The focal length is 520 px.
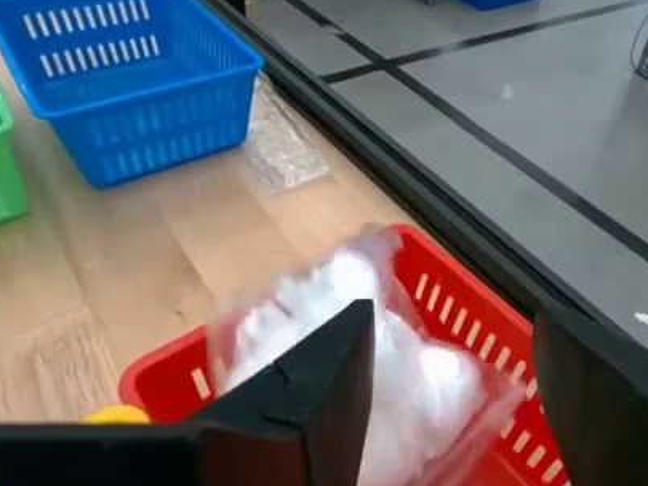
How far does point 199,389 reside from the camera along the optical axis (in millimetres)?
166

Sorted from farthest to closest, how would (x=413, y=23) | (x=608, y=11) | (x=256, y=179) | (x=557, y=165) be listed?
(x=608, y=11) > (x=413, y=23) > (x=557, y=165) > (x=256, y=179)

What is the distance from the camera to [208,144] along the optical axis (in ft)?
1.022

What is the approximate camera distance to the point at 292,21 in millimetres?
2467

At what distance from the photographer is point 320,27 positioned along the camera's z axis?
2.435 meters

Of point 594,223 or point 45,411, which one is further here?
point 594,223

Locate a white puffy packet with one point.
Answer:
[420,394]

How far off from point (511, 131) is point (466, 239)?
1760 mm

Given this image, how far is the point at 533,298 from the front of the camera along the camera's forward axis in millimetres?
220

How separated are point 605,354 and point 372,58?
2.322 m

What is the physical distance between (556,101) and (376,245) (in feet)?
6.978

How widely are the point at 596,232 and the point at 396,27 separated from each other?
4.893 ft

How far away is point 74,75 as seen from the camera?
37.4cm

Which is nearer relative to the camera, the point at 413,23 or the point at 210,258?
the point at 210,258

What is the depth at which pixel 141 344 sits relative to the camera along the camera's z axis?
0.231 meters

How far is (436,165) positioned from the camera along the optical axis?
1.697 metres

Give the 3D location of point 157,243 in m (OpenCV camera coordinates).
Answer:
(-0.081, 0.000, 0.271)

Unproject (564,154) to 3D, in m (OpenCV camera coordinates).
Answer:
(0.867, -0.321, 1.747)
